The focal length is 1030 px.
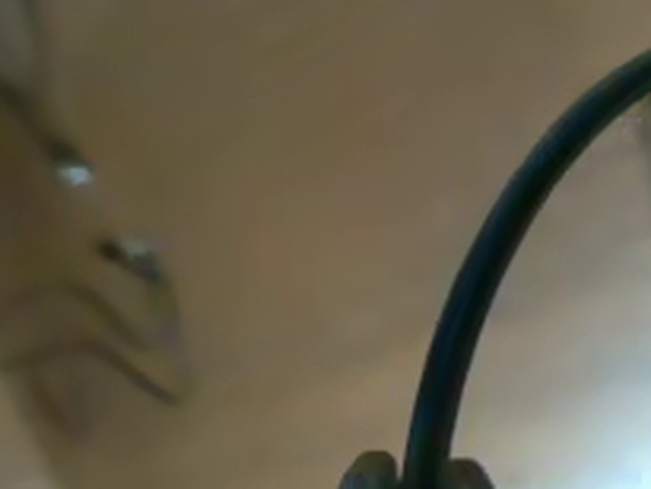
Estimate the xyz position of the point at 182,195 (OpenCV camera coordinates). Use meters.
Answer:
(-0.090, -0.033, 0.679)

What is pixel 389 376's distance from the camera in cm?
59.6

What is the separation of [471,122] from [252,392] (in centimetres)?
30.9

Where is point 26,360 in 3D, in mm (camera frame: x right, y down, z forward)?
(-267, 102, 985)

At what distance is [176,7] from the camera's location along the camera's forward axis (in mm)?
605

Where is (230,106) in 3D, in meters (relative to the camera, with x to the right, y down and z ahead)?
(-0.054, -0.081, 0.603)

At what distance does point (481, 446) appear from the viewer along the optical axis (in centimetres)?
56.2

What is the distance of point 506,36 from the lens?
1.433 ft

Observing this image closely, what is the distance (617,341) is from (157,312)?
1.294ft

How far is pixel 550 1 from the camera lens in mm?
412

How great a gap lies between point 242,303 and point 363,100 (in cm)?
20.5

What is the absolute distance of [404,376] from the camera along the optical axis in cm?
58.4

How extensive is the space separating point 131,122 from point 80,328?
0.798 feet

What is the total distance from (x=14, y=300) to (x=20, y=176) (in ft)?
0.479

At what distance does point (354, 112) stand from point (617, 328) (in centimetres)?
17.2

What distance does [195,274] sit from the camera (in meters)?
0.706

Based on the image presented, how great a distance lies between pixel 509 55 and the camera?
17.31 inches

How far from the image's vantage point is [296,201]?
592 millimetres
